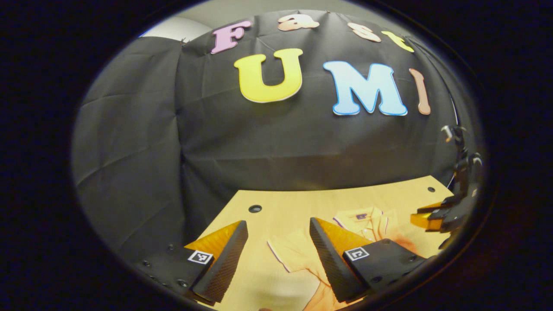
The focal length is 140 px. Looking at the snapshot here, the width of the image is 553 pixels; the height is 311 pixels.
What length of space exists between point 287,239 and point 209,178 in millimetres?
639

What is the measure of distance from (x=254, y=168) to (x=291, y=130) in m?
0.285

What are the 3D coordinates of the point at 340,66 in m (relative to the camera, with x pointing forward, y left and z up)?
(0.498, -0.326, 0.531)

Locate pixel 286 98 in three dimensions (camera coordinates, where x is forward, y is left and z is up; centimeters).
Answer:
(59.9, -4.7, 32.2)

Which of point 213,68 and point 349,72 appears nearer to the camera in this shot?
point 349,72

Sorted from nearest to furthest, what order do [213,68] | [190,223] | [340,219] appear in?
[340,219], [213,68], [190,223]

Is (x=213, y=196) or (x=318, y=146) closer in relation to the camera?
(x=318, y=146)

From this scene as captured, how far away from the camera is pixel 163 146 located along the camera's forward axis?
66.9 cm

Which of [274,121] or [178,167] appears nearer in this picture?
[274,121]

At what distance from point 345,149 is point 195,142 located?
2.782 ft

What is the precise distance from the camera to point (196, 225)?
0.813 metres

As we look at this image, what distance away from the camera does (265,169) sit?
0.685 meters

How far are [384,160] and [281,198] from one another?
0.560 m

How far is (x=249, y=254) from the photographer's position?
30.4cm

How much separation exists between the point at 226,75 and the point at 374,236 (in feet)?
3.567

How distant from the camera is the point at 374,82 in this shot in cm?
46.1

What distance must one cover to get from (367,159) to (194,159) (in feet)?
3.249

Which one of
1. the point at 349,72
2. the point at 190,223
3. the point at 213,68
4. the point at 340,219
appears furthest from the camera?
the point at 190,223

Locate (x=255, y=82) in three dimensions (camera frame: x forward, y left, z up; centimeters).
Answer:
(62.1, 11.3, 45.0)

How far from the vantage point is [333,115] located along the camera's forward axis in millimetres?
558

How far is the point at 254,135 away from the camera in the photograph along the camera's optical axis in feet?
2.174

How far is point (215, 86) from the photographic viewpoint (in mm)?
667

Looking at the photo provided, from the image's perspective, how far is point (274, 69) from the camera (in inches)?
23.46
